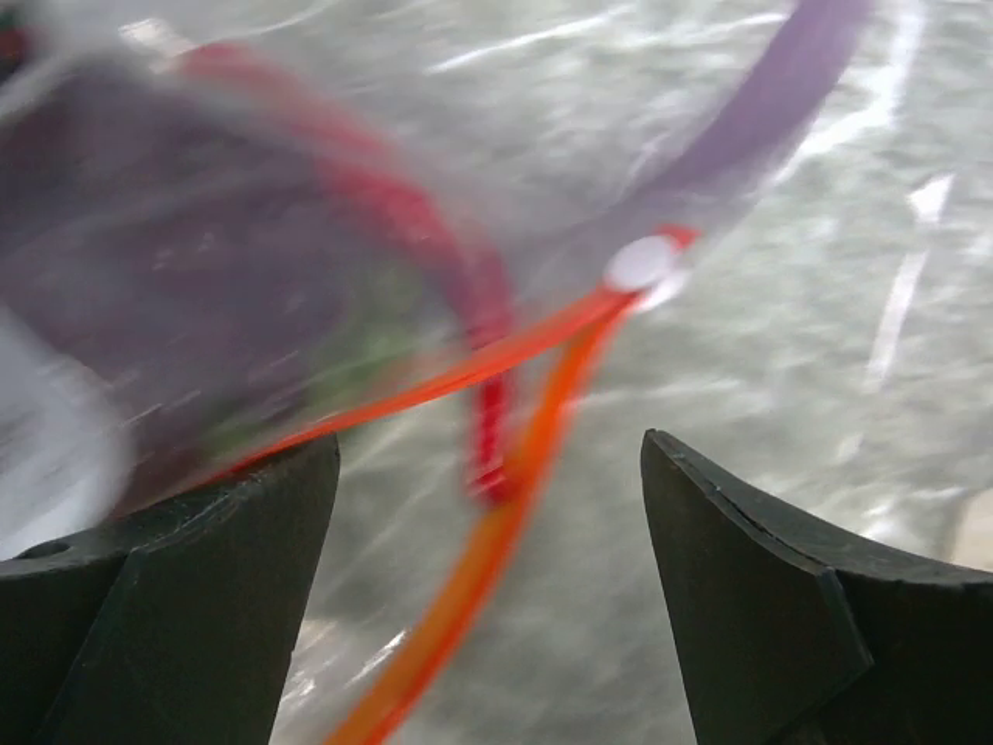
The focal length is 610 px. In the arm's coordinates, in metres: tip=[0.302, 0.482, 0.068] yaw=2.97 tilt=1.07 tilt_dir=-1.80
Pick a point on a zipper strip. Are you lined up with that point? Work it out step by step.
Zipper strip: at (512, 512)
Spot straight below the gripper: (478, 455)
Error right in the picture ≈ 0.011 m
Error up in the picture ≈ -0.018 m
Picture right, in the arm's axes = (cos(yaw), sin(yaw)) = (cos(2.97), sin(2.97)) = (-0.985, 0.171)
Picture up, in the arm's axes = (-sin(yaw), cos(yaw)) = (-0.171, -0.985)
Move = error right × picture right + error up × picture up = 0.011 × (-0.985, 0.171) + (-0.018) × (-0.171, -0.985) = (-0.008, 0.020) m
New position = tip + move = (0.302, 0.482) + (-0.008, 0.020) = (0.294, 0.502) m
Length of the move = √((-0.008)² + 0.020²) = 0.022 m
Lined up (within 0.02 m)? 0.022 ≥ 0.02, so no
